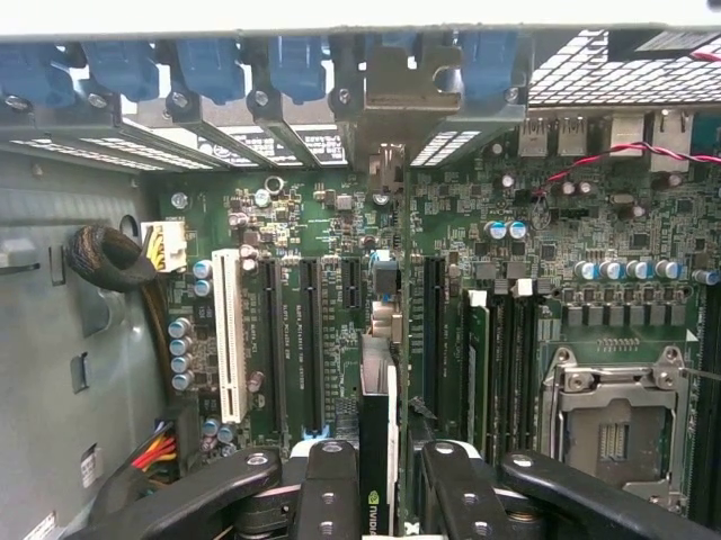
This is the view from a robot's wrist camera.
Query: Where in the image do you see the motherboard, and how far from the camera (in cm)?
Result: (563, 224), 21.9 centimeters
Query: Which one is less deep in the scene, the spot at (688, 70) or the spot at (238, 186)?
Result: The spot at (688, 70).
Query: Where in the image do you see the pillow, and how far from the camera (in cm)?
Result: This image doesn't seem to have a pillow in it.
